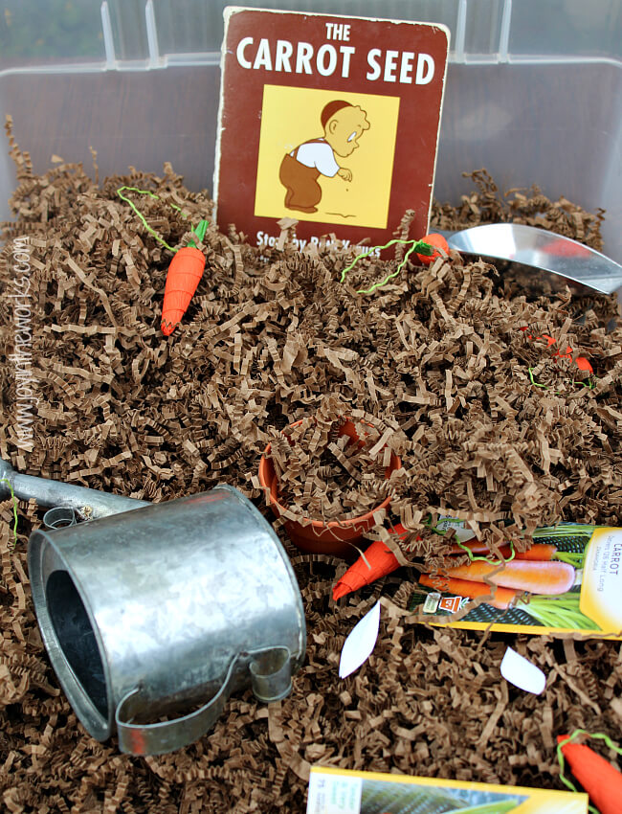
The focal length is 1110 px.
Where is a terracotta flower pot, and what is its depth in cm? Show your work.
Location: (319, 529)
Edges: (264, 451), (357, 552)
Size in the image = sqrt((357 - 264)**2 + (552 - 451)**2) = 137 px
Actual size ~ 6.6 cm
Depth = focal length * actual size / size in the image = 1110 * 6.6 / 137 = 53.5 cm
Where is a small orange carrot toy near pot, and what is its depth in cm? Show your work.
Location: (178, 266)
Edges: (149, 190), (178, 324)
Size in the image = sqrt((178 - 149)**2 + (324 - 190)**2) = 137 px
Actual size ~ 7.6 cm
Depth = focal length * actual size / size in the image = 1110 * 7.6 / 137 = 61.6 cm
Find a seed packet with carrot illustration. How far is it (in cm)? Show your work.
Location: (429, 795)
Edges: (310, 789), (586, 802)
Size in the image = sqrt((586 - 310)**2 + (802 - 789)**2) = 276 px
Actual size ~ 11.3 cm
Depth = focal length * actual size / size in the image = 1110 * 11.3 / 276 = 45.4 cm
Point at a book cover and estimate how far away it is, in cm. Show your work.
Location: (327, 124)
Edges: (239, 230), (413, 23)
Size in the image = sqrt((413 - 239)**2 + (230 - 23)**2) = 270 px
Actual size ~ 16.6 cm
Depth = focal length * actual size / size in the image = 1110 * 16.6 / 270 = 68.2 cm
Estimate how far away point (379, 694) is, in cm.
49.8
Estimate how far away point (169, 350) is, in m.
0.60
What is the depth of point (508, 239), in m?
0.67
